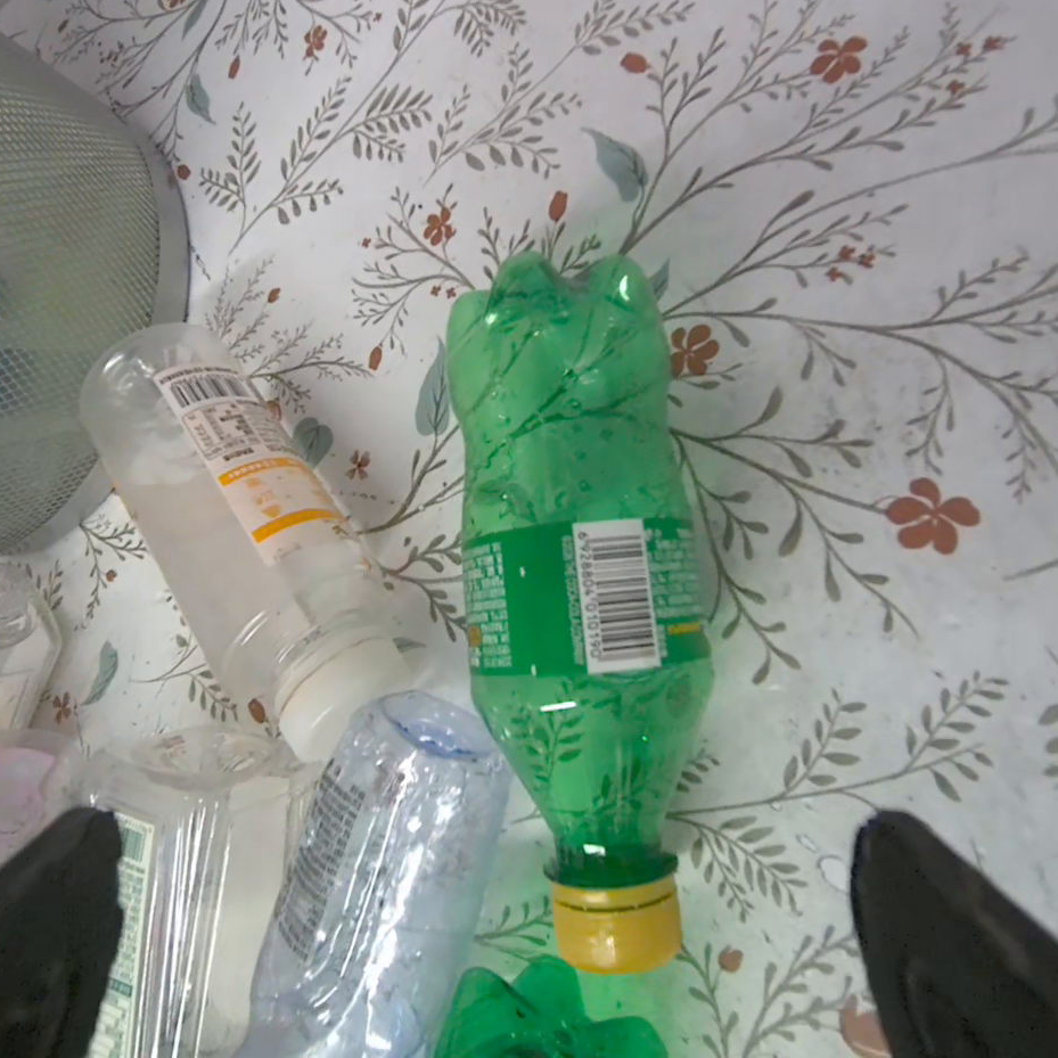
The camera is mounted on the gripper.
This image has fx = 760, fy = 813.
Find the distance between the green bottle at (576, 488) and the camera. Measure in inches. -> The estimated depth of the green bottle at (576, 488) from the camera is 7.1 inches.
How much is the width of the green bottle at (576, 488)? Measure in inches. -> The physical width of the green bottle at (576, 488) comes out to 2.3 inches.
